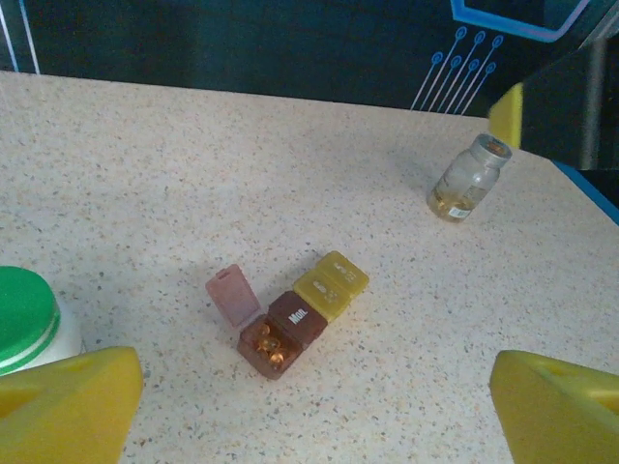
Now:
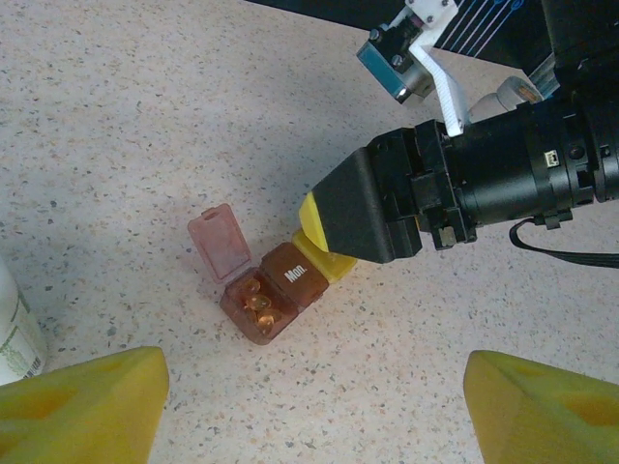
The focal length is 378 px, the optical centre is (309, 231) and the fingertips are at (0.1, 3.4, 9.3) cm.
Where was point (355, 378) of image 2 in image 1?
[357, 409]
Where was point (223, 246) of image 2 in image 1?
[236, 299]
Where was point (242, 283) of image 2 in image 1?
[254, 329]
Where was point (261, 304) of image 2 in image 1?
[271, 345]
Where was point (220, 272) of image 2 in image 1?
[234, 320]
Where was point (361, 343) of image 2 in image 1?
[361, 378]
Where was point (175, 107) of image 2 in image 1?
[195, 188]
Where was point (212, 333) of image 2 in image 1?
[229, 373]
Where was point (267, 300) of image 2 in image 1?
[276, 341]
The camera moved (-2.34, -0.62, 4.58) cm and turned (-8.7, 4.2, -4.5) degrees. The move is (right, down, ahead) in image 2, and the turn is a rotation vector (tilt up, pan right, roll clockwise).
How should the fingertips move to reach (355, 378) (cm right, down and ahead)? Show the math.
Match in image 1: (357, 409)
Lens distortion: small
With the camera's turn undone = (357, 409) rotated by (8.7, -4.2, 4.5) degrees = (316, 344)
Parallax in x = 316 - 355 = -39 px
Pixels from centre = 316 - 309 = 7 px
Depth = (focal length * move right - pixels from centre * move ahead) / parallax = (378 * (-2.34) - 7 * 4.58) / (-39) = (-884.52 - 32.06) / (-39) = -916.58 / (-39) = 23.5 cm
Right of the camera = (x - centre x) * depth / focal length = (355 - 309) * 23.5 / 378 = 2.9 cm
Down from the camera = (y - centre y) * depth / focal length = (378 - 231) * 23.5 / 378 = 9.1 cm
Offset = (right, down, depth) - fingertips = (2.9, 9.1, 23.5) - (0.1, 3.4, 9.3) = (2.8, 5.7, 14.2) cm
Between the fingers? no
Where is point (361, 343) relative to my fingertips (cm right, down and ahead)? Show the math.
Match in image 1: (361, 378)
Lens distortion: small
With the camera's turn undone = (361, 378) rotated by (8.7, -4.2, 4.5) degrees = (322, 317)
Parallax in x = 322 - 361 = -39 px
Pixels from centre = 322 - 309 = 13 px
Depth = (focal length * move right - pixels from centre * move ahead) / parallax = (378 * (-2.34) - 13 * 4.58) / (-39) = (-884.52 - 59.54) / (-39) = -944.06 / (-39) = 24.2 cm
Right of the camera = (x - centre x) * depth / focal length = (361 - 309) * 24.2 / 378 = 3.3 cm
Down from the camera = (y - centre y) * depth / focal length = (343 - 231) * 24.2 / 378 = 7.2 cm
Offset = (right, down, depth) - fingertips = (3.3, 7.2, 24.2) - (0.1, 3.4, 9.3) = (3.2, 3.8, 14.9) cm
Between the fingers? no
